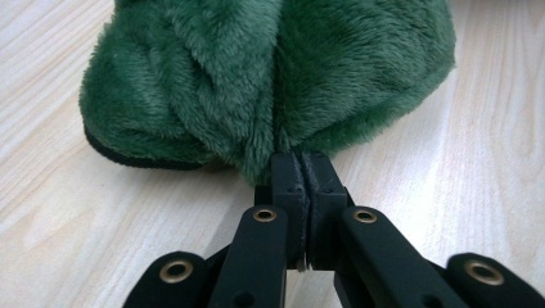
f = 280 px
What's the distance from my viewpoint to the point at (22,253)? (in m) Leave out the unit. 0.109
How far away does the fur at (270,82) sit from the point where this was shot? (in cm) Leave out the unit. 10.0
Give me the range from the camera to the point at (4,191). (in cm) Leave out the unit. 12.1
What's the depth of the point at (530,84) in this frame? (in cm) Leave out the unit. 15.2
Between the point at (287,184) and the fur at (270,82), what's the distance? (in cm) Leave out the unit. 4.0
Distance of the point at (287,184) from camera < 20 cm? yes
